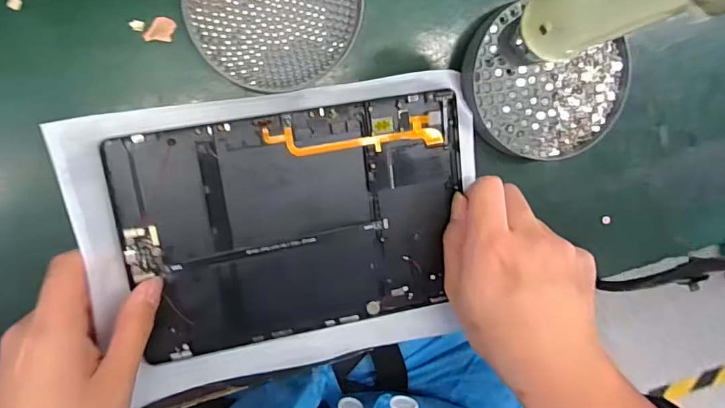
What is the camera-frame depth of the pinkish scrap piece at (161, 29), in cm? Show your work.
Opposite edges: (144, 29), (176, 29)
Physical size parallel to the image plane ≈ 2.1 cm
Size in pixels = 176 − 144 = 32 px
Focal length ≈ 460 px
Distance from the camera = focal length × physical size ÷ size in pixels = 460 × 2.1 ÷ 32 = 30.2 cm
